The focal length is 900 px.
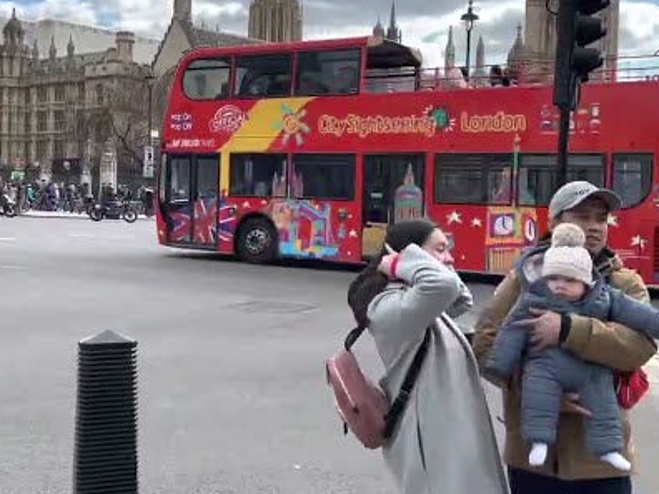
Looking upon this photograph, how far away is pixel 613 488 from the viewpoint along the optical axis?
3.12 meters

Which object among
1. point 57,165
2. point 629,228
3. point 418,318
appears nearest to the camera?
point 418,318

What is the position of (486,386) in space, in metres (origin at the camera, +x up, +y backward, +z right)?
(-1.13, -7.39, 1.27)

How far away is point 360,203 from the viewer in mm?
15447

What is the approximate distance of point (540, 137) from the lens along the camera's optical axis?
45.6 feet

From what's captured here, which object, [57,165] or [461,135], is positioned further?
[57,165]

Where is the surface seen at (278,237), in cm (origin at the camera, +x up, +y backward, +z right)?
(19, -1656, -94)

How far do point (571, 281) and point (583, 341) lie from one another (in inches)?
8.0

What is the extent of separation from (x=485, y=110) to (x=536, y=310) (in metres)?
11.6

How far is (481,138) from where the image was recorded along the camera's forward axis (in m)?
14.3

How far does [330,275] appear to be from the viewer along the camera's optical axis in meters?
15.7

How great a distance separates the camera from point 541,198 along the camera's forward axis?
1400 cm

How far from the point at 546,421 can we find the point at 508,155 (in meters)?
11.5

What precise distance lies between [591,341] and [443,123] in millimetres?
11942

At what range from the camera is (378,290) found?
9.92 ft

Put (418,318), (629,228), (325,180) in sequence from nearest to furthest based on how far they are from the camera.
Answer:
(418,318)
(629,228)
(325,180)

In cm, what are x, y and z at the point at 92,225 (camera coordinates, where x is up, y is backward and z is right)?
(74, -3072, -822)

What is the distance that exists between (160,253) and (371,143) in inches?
246

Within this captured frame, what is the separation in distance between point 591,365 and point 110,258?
51.1ft

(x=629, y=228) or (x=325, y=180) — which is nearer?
(x=629, y=228)

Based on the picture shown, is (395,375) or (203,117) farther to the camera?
(203,117)

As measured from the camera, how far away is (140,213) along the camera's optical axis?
41309mm

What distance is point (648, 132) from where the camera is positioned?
13049 mm
